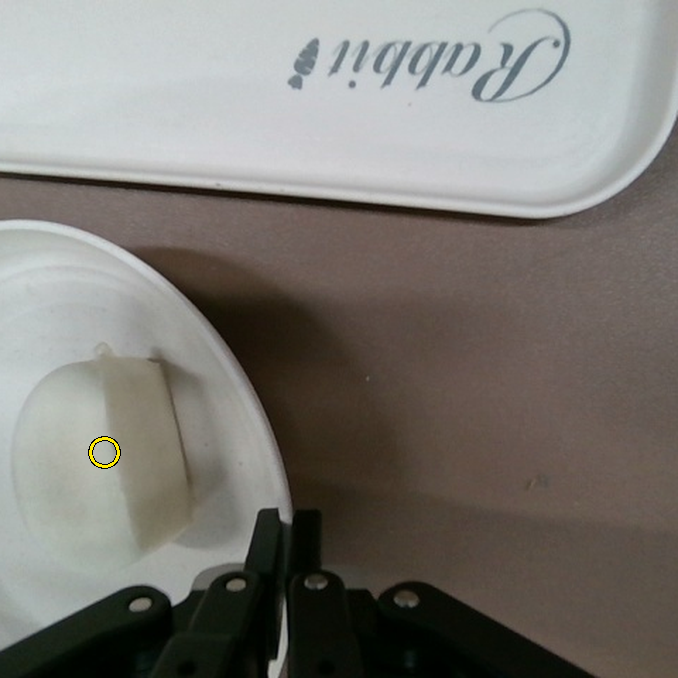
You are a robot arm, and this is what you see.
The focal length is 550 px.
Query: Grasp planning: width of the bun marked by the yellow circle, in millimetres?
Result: 51 millimetres
